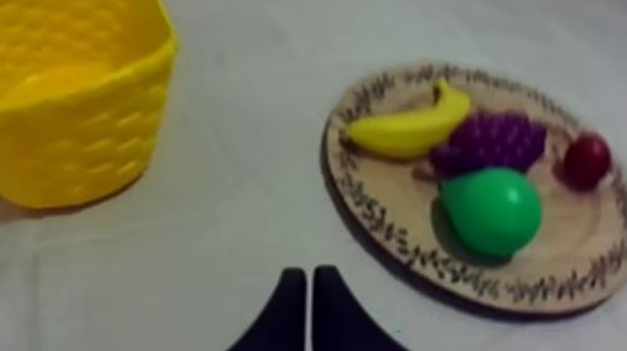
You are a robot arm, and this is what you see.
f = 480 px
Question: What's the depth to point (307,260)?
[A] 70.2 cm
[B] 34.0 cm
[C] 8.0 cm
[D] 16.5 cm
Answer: B

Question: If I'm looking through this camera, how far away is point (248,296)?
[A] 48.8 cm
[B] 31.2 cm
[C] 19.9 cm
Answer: B

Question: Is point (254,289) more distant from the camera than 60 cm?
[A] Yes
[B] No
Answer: B

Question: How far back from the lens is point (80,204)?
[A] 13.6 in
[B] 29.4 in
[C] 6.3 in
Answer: A

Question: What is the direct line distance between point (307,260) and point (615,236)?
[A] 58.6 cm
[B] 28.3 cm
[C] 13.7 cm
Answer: B

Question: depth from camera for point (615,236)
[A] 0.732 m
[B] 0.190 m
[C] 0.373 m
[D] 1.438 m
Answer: C

